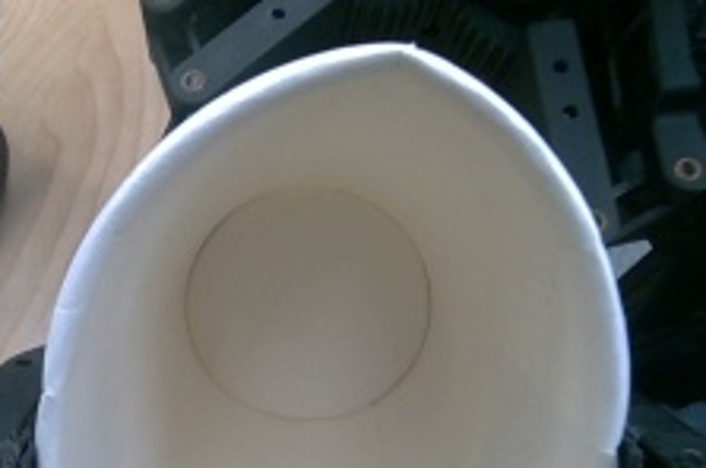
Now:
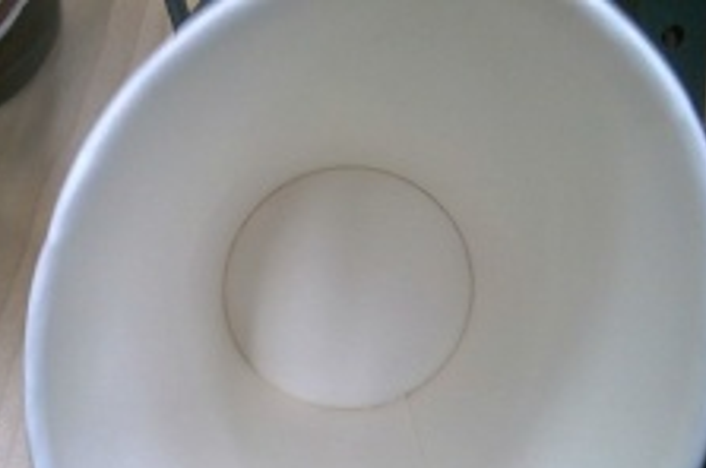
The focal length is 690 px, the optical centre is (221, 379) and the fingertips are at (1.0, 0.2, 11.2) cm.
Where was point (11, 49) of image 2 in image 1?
out of view
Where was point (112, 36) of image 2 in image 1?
[49, 205]
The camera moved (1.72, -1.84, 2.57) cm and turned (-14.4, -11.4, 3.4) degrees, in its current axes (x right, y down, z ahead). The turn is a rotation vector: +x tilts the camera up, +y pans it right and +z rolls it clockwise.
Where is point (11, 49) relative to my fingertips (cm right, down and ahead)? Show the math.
Match in image 1: out of view, so can't triangulate
Estimated depth ≈ 23.2 cm
Right of the camera = (x − centre x) × depth ÷ focal length = (11 − 221) × 23.2 ÷ 690 = -7.1 cm
Down from the camera = (y − centre y) × depth ÷ focal length = (49 − 379) × 23.2 ÷ 690 = -11.1 cm
Offset = (right, down, depth) − fingertips = (-7.1, -11.1, 23.2) − (1.0, 0.2, 11.2) = (-8.1, -11.3, 12.0) cm
Would the fingertips close on that exact spot? no
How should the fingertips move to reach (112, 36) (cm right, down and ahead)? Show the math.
Match in image 1: (49, 205)
Lens distortion: small
With the camera's turn undone = (49, 205) rotated by (14.4, 11.4, -3.4) degrees = (165, 20)
Parallax in x = 165 − 112 = 53 px
Pixels from centre = 165 − 221 = -56 px
Depth = (focal length × move right − pixels from centre × move ahead) ÷ parallax = (690 × 1.72 − (-56) × 2.57) ÷ 53 = (1186.8 − (-143.92)) ÷ 53 = 1330.72 ÷ 53 = 25.1 cm
Right of the camera = (x − centre x) × depth ÷ focal length = (112 − 221) × 25.1 ÷ 690 = -4.0 cm
Down from the camera = (y − centre y) × depth ÷ focal length = (36 − 379) × 25.1 ÷ 690 = -12.5 cm
Offset = (right, down, depth) − fingertips = (-4.0, -12.5, 25.1) − (1.0, 0.2, 11.2) = (-5.0, -12.7, 13.9) cm
Would the fingertips close on that exact spot? no
